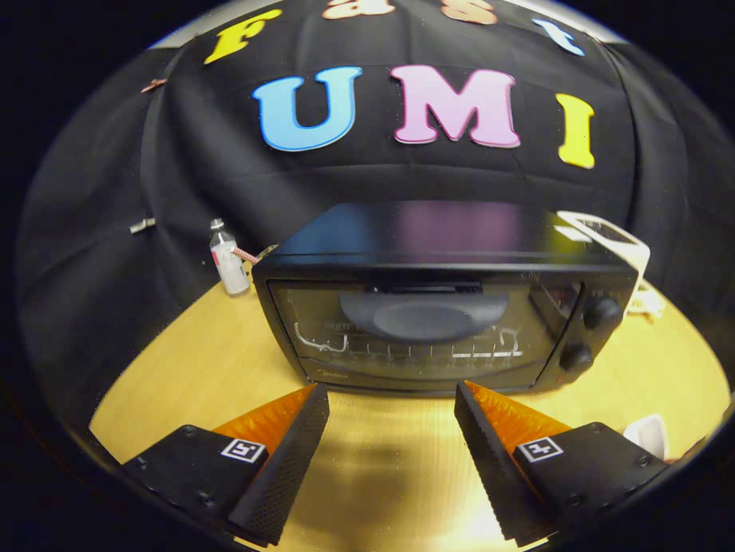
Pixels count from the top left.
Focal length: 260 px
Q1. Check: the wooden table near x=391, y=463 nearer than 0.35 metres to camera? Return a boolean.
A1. True

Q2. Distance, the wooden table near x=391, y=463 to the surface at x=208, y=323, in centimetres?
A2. Approximately 40.7 centimetres.

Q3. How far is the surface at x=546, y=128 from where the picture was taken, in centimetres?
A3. Approximately 51.4 centimetres.

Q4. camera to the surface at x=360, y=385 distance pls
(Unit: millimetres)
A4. Approximately 247 millimetres.

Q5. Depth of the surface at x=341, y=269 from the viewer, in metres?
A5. Approximately 0.171 metres.

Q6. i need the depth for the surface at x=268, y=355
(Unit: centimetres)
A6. Approximately 33.6 centimetres.

